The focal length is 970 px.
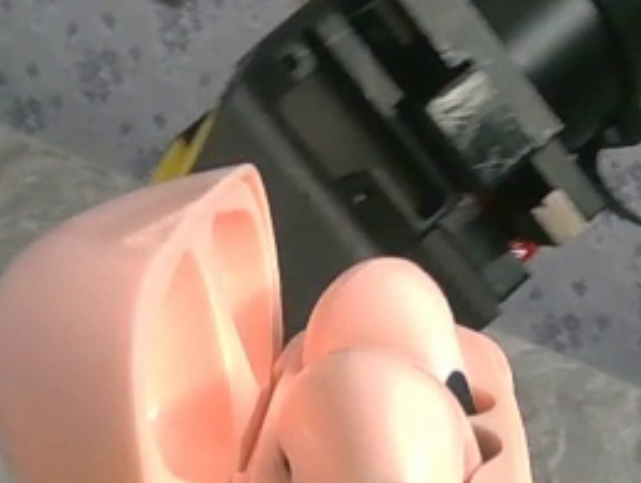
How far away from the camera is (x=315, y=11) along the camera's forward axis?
0.165m

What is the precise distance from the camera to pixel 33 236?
615mm

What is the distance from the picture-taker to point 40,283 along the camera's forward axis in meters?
0.062

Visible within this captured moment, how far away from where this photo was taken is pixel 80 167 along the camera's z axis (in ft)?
2.300

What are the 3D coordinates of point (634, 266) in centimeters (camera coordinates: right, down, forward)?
(22.4, 1.7, 68.6)

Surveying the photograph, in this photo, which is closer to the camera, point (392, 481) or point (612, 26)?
point (392, 481)

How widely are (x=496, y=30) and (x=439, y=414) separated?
4.95 inches

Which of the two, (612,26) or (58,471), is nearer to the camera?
(58,471)

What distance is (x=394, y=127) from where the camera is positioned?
0.165 metres

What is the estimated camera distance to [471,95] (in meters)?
0.165

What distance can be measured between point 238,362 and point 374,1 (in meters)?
0.108

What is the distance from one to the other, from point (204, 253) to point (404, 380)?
0.061ft

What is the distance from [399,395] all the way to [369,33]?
0.385 feet

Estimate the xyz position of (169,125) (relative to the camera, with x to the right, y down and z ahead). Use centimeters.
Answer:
(-11.9, -9.3, 77.0)

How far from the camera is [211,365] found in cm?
7.0

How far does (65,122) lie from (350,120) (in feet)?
2.221

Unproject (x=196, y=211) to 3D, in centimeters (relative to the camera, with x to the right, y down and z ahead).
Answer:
(-0.9, -0.2, 7.0)

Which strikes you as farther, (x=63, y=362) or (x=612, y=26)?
(x=612, y=26)

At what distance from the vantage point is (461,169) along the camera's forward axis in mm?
166

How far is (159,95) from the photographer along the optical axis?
76.1 cm

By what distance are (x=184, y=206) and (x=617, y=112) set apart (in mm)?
149
